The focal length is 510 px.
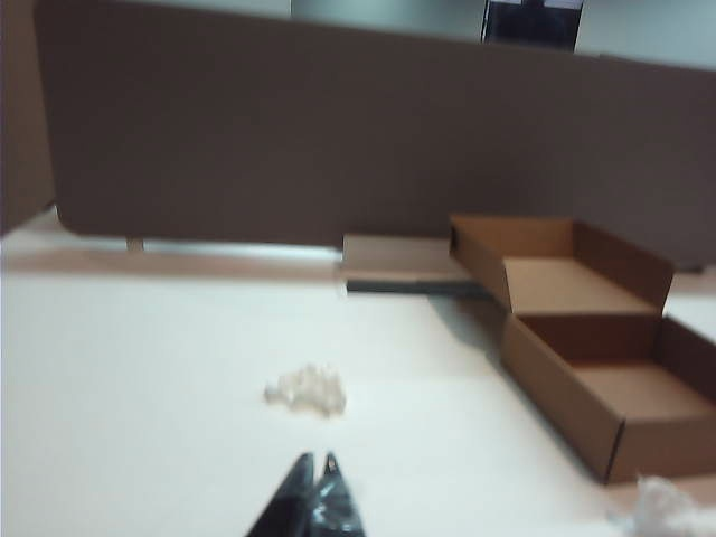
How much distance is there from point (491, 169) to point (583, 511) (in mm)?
530

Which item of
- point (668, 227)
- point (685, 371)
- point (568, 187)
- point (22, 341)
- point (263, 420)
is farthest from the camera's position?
point (668, 227)

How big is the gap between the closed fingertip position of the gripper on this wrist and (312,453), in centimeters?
33.7

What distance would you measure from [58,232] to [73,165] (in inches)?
6.71

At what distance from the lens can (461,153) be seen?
772 mm

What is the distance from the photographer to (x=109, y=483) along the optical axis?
1.196 feet

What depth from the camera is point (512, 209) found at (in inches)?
32.42

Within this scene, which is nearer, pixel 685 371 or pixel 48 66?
pixel 685 371

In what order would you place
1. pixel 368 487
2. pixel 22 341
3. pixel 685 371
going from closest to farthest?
pixel 368 487
pixel 22 341
pixel 685 371

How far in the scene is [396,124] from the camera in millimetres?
743

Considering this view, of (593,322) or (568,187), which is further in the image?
(568,187)

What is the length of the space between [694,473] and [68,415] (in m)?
0.53

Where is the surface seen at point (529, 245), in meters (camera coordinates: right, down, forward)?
(0.238, -0.036, 0.746)

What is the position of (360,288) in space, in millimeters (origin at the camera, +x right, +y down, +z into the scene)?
(-10, 26, 734)

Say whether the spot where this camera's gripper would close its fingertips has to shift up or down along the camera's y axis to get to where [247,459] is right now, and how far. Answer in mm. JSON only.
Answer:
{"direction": "down", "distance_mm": 111}

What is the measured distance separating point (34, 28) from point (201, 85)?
213 mm

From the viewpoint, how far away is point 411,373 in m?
0.54

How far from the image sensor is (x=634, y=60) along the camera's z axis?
0.74m

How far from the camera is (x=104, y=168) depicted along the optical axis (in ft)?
2.38

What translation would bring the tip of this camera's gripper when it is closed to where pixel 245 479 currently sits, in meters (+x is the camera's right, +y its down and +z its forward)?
(-0.082, 0.118, 0.286)

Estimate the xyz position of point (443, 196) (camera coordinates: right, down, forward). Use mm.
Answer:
(120, -116, 799)

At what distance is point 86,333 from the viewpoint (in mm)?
552

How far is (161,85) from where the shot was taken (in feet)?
2.26

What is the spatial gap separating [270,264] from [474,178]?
34.7 centimetres

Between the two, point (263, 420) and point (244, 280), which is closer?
point (263, 420)

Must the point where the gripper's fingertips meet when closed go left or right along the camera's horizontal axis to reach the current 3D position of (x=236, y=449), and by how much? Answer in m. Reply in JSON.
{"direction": "left", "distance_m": 0.096}

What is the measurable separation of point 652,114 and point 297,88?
53.9cm
